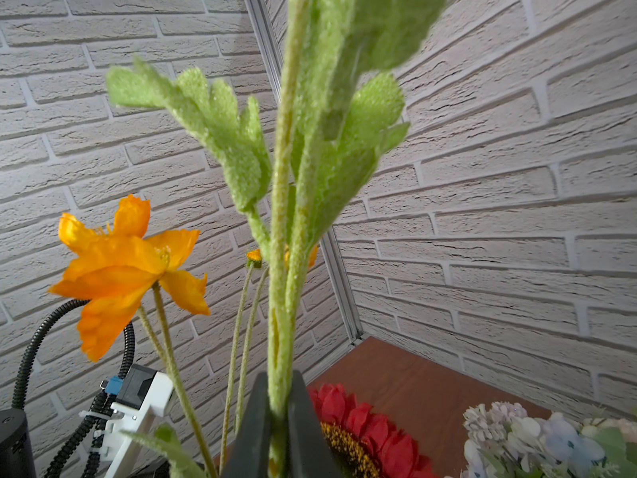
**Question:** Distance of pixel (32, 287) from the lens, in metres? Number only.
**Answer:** 0.416

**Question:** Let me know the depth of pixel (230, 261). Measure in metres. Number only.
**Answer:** 0.632

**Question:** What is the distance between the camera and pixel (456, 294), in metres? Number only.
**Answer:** 0.568

